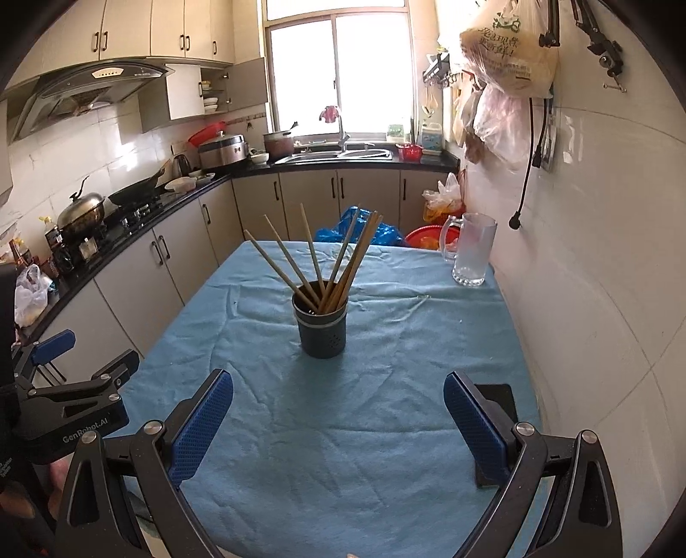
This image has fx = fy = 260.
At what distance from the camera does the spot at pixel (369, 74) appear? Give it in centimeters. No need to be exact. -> 145 cm.
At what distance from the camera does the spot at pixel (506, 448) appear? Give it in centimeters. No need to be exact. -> 6 cm.
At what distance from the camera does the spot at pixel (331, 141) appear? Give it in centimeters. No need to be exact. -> 184 cm.
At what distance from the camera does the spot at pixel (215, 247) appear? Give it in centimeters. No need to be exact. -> 149 cm.
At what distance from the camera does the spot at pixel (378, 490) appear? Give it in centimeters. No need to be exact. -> 25 cm.
